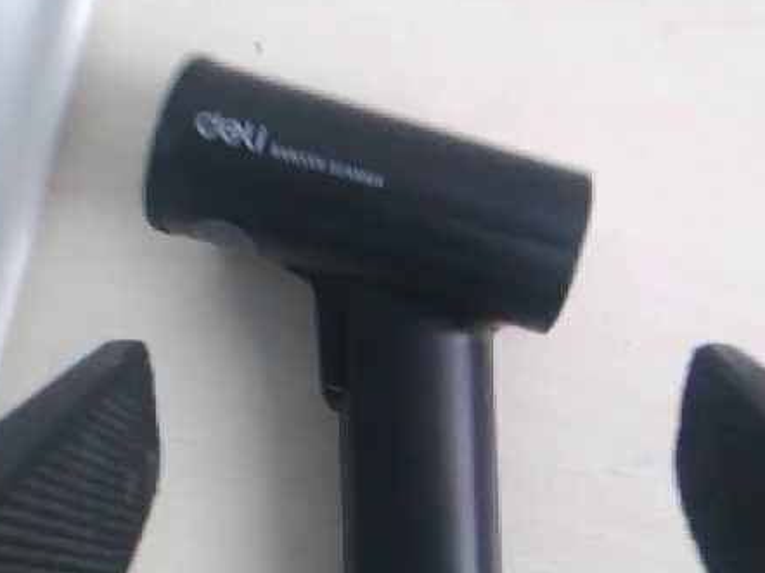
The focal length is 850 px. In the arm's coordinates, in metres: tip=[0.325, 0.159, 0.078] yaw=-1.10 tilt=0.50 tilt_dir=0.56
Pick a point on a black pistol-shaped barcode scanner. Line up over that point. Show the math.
Black pistol-shaped barcode scanner: at (369, 220)
Going straight down, the gripper lands at: (421, 352)
Gap right in the image ≈ -0.011 m
Gap up in the image ≈ 0.028 m
Image right, in the arm's axes = (cos(yaw), sin(yaw)) = (cos(-1.10), sin(-1.10)) = (0.454, -0.891)
Image up, in the arm's axes = (-sin(yaw), cos(yaw)) = (0.891, 0.454)
Move = gap right · image right + gap up · image up = -0.011 · (0.454, -0.891) + 0.028 · (0.891, 0.454) = (0.020, 0.023) m
Target = tip + move = (0.325, 0.159) + (0.020, 0.023) = (0.345, 0.182) m
Distance to move = √(0.020² + 0.023²) = 0.030 m
Lined up already (within 0.02 m)? 0.030 ≥ 0.02, so no
